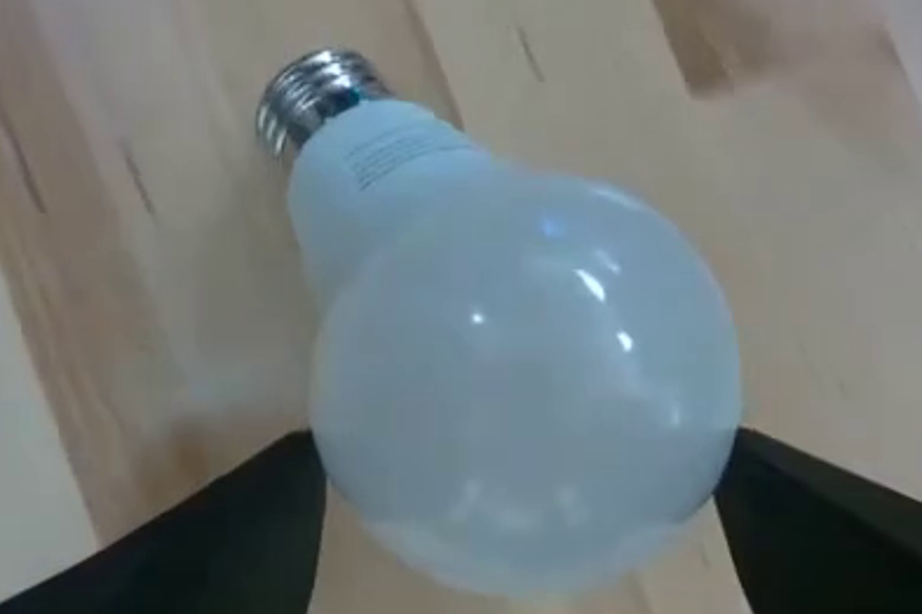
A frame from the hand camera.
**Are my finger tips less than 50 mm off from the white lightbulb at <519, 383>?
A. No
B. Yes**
B

